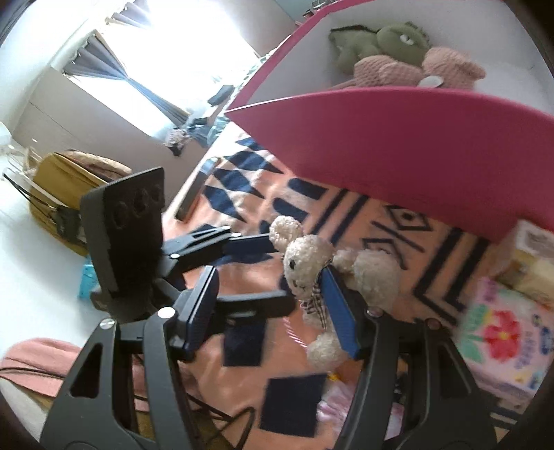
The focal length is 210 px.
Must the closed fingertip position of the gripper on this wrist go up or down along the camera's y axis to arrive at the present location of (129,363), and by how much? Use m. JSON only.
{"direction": "down", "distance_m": 0.021}

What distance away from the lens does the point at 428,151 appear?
6.9cm

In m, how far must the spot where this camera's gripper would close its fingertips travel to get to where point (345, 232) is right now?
0.074

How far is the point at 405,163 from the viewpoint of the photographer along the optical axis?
8.9 cm

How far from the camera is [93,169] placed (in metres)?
0.923

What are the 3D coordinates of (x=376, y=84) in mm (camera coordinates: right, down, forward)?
(82, -102, 125)

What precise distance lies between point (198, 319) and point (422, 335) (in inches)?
3.51

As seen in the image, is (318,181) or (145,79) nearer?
(318,181)

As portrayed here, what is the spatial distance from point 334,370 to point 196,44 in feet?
8.398

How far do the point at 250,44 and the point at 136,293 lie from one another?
247.9 cm

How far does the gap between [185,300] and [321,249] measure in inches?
2.88

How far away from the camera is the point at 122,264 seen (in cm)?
11.4

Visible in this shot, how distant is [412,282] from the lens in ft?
0.369

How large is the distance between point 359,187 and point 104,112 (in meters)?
2.169

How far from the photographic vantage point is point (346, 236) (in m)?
0.163

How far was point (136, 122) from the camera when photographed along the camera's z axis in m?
1.573

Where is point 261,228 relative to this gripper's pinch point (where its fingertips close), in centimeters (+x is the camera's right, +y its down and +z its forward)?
(-0.9, -2.5, 10.4)

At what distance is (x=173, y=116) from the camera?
1.870m

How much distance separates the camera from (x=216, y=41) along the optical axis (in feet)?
5.407

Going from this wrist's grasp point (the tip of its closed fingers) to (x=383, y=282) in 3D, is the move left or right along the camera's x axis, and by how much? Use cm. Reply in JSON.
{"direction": "right", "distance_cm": 5.4}

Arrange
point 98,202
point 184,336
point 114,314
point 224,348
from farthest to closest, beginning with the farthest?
1. point 224,348
2. point 114,314
3. point 98,202
4. point 184,336

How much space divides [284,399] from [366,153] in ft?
0.610

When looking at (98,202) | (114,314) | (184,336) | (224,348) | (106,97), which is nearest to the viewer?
(184,336)

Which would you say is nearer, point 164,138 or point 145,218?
point 145,218

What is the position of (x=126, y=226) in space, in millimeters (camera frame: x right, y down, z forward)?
(-87, 5, 109)

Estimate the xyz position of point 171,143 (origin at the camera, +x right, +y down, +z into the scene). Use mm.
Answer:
(-933, -720, 1816)

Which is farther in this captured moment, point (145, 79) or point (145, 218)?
point (145, 79)
